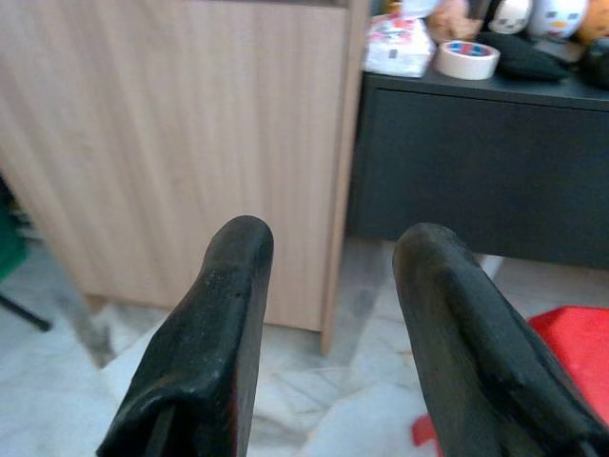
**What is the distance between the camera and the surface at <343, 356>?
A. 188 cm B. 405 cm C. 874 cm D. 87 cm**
D.

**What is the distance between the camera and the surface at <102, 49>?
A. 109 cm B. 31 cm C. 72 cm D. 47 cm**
D.

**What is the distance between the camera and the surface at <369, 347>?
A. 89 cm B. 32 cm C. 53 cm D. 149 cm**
A.

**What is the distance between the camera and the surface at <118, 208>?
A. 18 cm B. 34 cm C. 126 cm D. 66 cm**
D.

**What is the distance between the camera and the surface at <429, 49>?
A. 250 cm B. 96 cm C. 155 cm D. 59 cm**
D.

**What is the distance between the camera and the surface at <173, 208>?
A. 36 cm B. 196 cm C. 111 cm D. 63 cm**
D.

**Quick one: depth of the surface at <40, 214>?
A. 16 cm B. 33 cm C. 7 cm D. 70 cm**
D.

